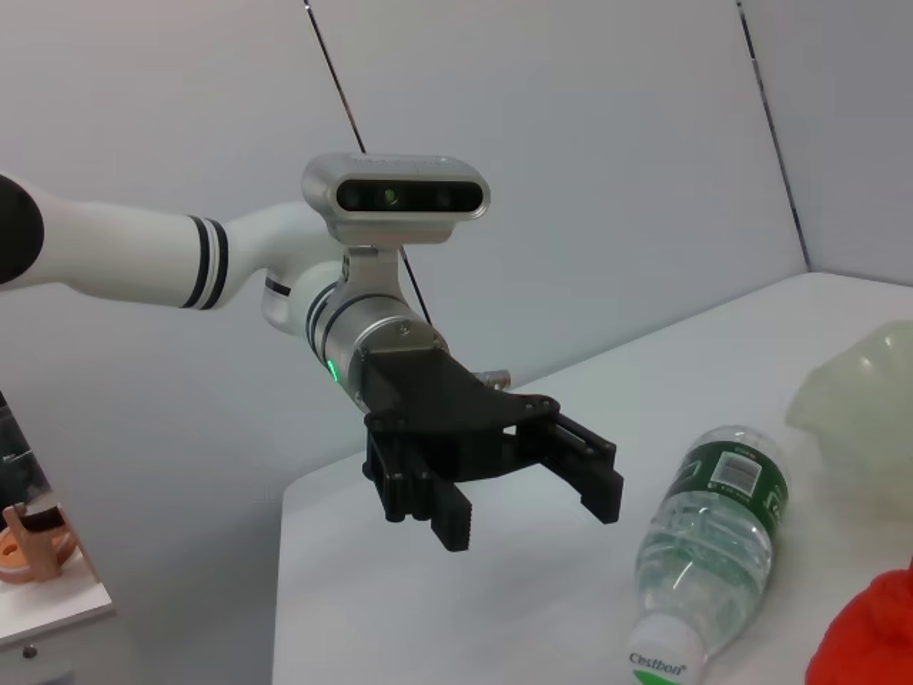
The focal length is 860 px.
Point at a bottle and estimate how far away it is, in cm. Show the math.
Pixel: (706, 543)
Endpoints: (643, 539), (769, 578)
Apparent span = √((769 − 643)² + (578 − 539)²) = 132 px
Physical span ≈ 6.1 cm
Distance from the camera = focal length × physical span / apparent span = 860 × 6.1 / 132 = 39.7 cm
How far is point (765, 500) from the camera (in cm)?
44.3
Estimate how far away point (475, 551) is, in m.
0.595
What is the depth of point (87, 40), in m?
0.783
